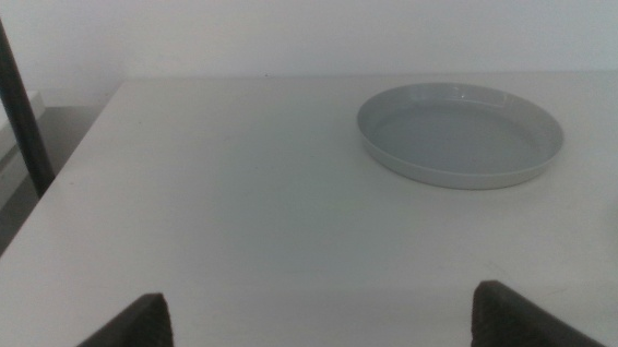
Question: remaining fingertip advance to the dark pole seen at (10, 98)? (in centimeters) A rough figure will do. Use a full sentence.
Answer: In the gripper's forward direction, the gap from the tips to the dark pole seen at (10, 98) measures 30 centimeters.

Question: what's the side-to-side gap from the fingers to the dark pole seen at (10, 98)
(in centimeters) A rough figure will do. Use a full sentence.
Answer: Compared with the fingertips, the dark pole seen at (10, 98) sits off to the side by 24 centimeters left.

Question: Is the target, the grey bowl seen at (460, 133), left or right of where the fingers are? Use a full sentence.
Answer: Relative to the gripper, the grey bowl seen at (460, 133) is on the right.

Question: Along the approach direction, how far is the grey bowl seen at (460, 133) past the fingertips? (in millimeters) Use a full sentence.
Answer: The approach depth from the fingertips to the grey bowl seen at (460, 133) is about 375 millimeters.

